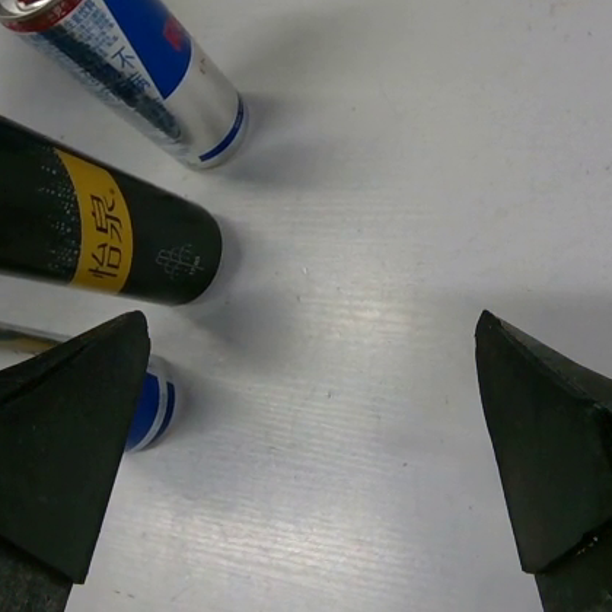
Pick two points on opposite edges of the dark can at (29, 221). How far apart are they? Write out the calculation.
True size: about 5.2 cm
Edge pixels: (12, 275), (56, 142)
Size in pixels = sqrt((56 - 12)^2 + (275 - 142)^2) = 140 px
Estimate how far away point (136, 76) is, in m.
0.244
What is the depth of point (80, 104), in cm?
37.1
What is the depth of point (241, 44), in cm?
34.1
